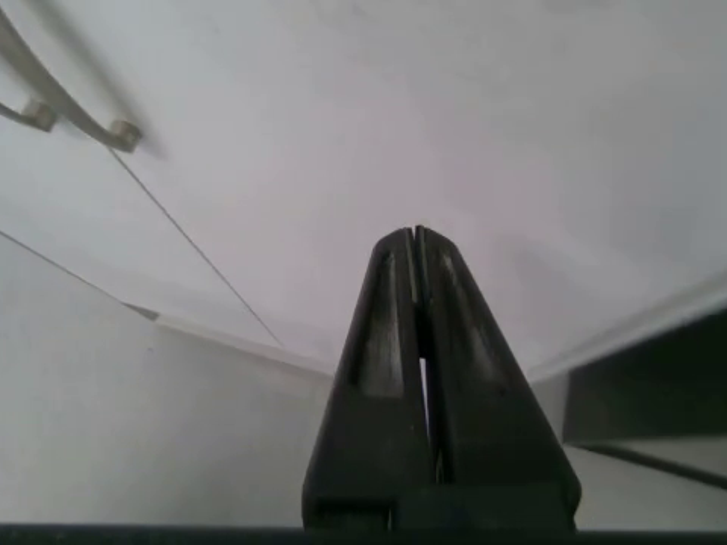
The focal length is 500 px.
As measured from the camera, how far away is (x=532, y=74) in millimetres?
184

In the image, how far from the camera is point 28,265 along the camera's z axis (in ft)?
2.929

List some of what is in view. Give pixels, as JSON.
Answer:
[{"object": "handles", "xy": [79, 114]}]

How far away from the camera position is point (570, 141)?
8.22 inches

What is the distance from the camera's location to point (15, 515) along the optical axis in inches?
29.10
